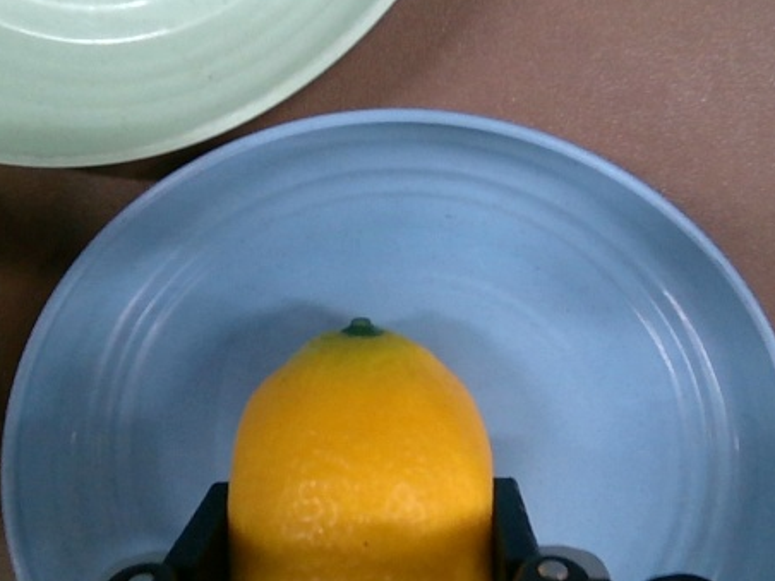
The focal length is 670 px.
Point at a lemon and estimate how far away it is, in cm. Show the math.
Pixel: (362, 484)
Edges: (230, 497), (491, 497)
Size in pixels = 491 - 230 = 261 px
Real size: about 5.3 cm
Depth = focal length * real size / size in pixels = 670 * 5.3 / 261 = 13.6 cm
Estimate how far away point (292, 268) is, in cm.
16.9
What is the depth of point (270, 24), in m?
0.152
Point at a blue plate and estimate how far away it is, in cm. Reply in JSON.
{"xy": [618, 359], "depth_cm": 17.2}
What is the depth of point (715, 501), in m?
0.172
